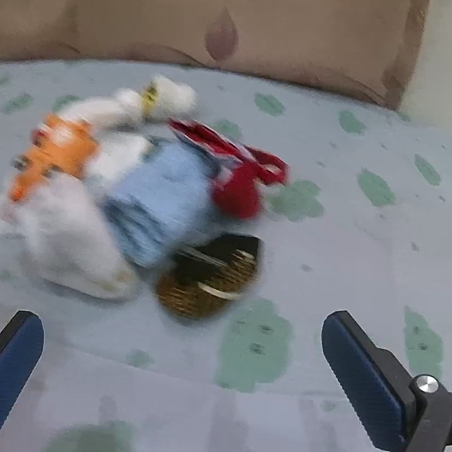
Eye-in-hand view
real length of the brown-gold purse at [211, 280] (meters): 0.07
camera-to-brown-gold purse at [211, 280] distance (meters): 0.20
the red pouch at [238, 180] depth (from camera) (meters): 0.22
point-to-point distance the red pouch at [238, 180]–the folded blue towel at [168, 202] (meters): 0.05
